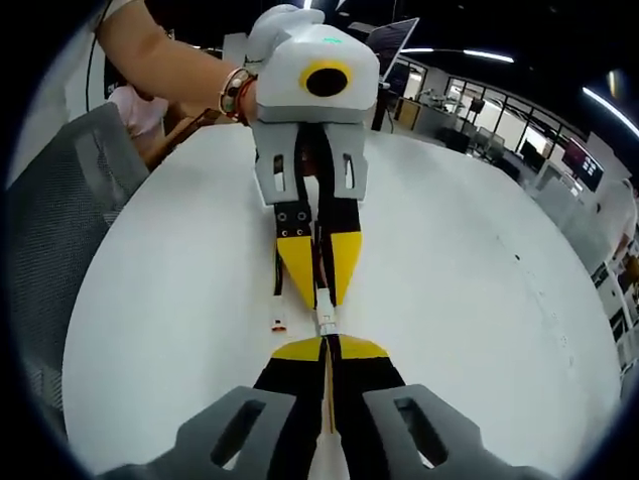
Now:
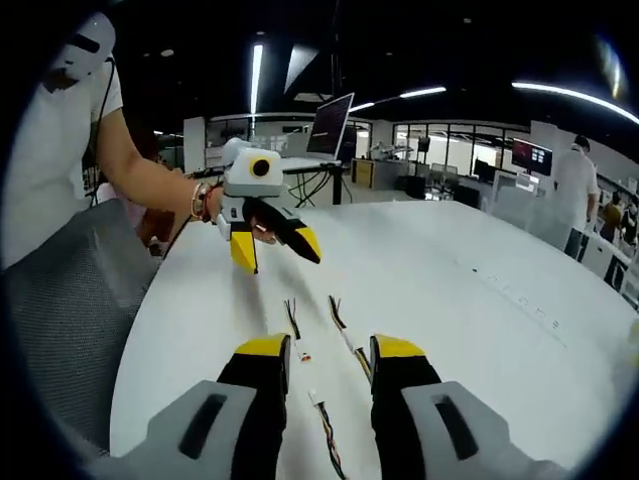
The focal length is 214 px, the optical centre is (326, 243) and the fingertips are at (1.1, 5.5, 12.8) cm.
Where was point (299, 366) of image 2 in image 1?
[270, 337]
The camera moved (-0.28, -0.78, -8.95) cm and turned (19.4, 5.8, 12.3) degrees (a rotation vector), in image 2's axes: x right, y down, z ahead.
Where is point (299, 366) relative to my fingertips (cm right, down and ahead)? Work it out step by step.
Same point in image 1: (270, 337)
Lens distortion: large, but it has little effect on this depth
With the camera's turn undone = (270, 337) rotated by (-19.4, -5.8, -12.3) degrees = (265, 466)
Shift in y = 466 - 366 = 100 px
Pixels from centre = 466 - 243 = 223 px
Depth = (focal length * move down - pixels from centre * move ahead) / shift = (214 * (-0.78) - 223 * (-8.95)) / 100 = (-166.92 - (-1995.85)) / 100 = 1828.93 / 100 = 18.3 cm
Right of the camera: about -2.6 cm
Down from the camera: about 12.1 cm
From the fingertips = (right, down, depth) - fingertips = (-2.6, 12.1, 18.3) - (1.1, 5.5, 12.8) = (-3.7, 6.6, 5.5) cm
If I closed now, would that point be between the fingertips? no
